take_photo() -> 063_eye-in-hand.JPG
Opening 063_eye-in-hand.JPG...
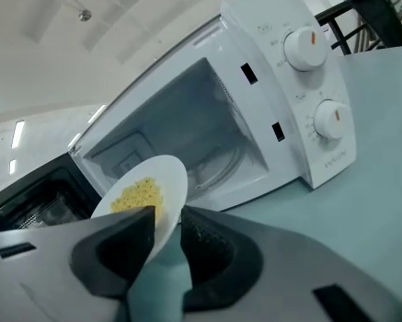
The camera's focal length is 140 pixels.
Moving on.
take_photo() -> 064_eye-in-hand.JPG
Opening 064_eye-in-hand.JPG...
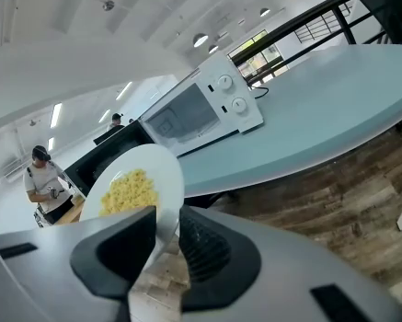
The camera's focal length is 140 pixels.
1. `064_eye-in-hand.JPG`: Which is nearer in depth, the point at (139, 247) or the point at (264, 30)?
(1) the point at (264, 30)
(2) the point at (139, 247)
(2) the point at (139, 247)
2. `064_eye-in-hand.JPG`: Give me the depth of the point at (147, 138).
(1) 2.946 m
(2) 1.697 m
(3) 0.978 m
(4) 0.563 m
(4) 0.563 m
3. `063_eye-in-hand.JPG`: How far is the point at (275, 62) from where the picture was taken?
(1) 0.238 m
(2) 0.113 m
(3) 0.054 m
(2) 0.113 m
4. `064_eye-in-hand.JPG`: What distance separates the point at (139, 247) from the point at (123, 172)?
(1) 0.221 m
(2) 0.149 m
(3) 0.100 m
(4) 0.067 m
(3) 0.100 m
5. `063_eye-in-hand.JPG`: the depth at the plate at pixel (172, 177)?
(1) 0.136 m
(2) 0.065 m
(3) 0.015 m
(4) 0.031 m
(1) 0.136 m
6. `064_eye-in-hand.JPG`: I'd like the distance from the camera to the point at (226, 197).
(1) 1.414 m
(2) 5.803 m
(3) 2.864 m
(1) 1.414 m
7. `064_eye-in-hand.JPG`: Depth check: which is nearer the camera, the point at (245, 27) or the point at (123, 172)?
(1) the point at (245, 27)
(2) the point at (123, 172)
(2) the point at (123, 172)
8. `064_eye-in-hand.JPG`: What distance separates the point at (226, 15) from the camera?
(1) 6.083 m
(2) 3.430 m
(2) 3.430 m
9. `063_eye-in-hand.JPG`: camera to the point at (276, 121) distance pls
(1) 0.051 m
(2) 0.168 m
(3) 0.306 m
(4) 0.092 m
(2) 0.168 m
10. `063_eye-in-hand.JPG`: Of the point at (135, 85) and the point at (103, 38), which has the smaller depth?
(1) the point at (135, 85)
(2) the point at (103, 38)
(1) the point at (135, 85)
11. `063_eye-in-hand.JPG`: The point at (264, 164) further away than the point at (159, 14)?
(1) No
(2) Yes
(1) No
